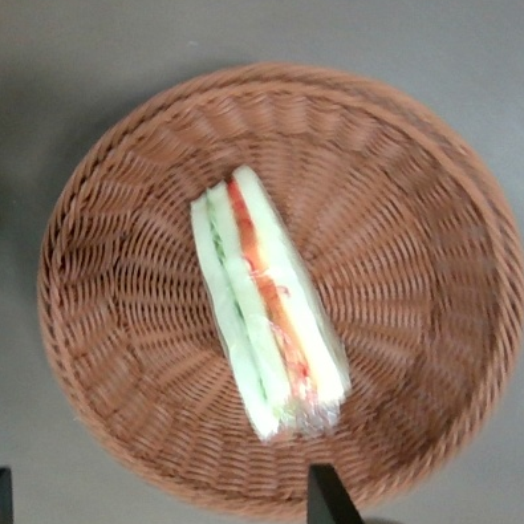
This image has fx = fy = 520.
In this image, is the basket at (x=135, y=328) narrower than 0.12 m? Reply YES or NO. NO.
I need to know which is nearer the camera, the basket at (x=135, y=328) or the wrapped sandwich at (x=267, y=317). wrapped sandwich
